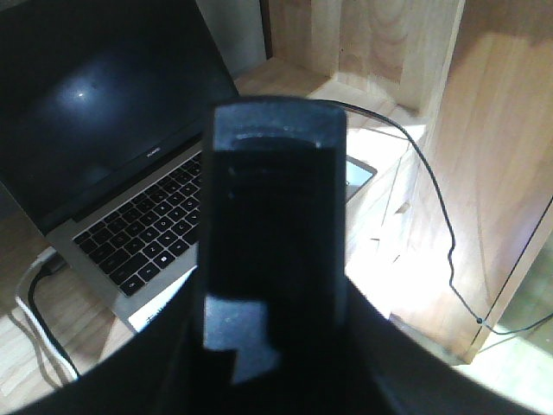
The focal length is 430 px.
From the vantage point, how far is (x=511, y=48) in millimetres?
504

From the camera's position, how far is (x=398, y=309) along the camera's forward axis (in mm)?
1152

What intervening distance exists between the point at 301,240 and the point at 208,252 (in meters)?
0.020

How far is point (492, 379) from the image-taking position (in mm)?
1076

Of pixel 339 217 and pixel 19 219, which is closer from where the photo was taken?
pixel 339 217

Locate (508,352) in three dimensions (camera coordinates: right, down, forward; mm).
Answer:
(631, 431, 1117)

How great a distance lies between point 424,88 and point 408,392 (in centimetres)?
55.5

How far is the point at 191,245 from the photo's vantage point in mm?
443

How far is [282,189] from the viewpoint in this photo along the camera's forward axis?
9.1cm

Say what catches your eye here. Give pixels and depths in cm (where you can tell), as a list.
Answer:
- black cable (451, 231)
- black stapler (272, 215): 8.9 cm

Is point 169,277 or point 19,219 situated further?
point 19,219

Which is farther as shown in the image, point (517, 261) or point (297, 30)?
point (517, 261)

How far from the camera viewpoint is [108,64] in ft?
1.591

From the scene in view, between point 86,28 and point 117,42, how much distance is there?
0.035m

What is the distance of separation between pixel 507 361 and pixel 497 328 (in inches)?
3.53

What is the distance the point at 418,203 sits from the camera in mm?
764

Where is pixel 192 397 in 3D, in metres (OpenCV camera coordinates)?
(-0.015, 0.043, 0.089)

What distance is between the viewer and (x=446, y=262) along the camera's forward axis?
0.893 m
